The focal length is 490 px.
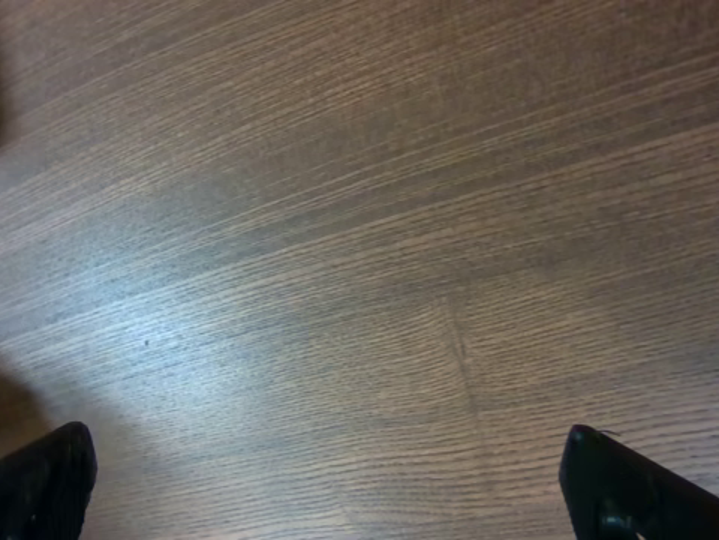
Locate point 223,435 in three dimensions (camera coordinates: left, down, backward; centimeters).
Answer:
(7.4, 9.0, -26.1)

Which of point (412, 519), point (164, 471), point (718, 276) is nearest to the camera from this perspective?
point (718, 276)

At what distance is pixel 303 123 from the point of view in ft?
0.815

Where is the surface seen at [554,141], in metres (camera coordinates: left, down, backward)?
(-0.087, -0.057, -0.222)

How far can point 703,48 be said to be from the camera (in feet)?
0.685

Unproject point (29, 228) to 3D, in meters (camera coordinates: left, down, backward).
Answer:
(0.208, -0.026, -0.290)

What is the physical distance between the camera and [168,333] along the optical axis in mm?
268

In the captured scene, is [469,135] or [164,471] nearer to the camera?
[469,135]

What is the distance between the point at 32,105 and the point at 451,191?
0.861 ft

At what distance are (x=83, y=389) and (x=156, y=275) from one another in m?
0.087

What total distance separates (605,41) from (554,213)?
0.077 meters

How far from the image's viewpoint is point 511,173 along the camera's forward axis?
226 millimetres

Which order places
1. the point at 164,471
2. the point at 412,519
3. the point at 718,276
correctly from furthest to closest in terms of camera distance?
the point at 164,471 > the point at 412,519 > the point at 718,276

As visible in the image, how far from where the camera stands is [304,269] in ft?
0.818

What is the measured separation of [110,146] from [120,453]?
181mm

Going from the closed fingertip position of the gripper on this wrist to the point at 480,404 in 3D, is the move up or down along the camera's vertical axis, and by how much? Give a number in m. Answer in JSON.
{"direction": "down", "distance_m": 0.028}

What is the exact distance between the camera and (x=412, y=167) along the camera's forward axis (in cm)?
23.6

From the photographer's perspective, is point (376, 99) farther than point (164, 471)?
No

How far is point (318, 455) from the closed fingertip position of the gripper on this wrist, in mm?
166

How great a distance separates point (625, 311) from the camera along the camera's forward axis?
21.6cm

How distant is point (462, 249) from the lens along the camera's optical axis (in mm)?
231

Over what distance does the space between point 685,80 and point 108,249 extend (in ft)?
0.982

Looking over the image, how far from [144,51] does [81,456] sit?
25.3 cm

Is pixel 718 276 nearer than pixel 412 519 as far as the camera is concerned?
Yes

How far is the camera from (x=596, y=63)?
0.714 ft

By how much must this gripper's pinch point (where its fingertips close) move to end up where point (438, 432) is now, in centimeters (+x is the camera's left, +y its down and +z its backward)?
(-4.4, 4.3, -14.1)

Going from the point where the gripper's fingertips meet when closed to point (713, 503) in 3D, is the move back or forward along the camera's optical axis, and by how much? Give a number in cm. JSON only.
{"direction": "back", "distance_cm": 2.8}
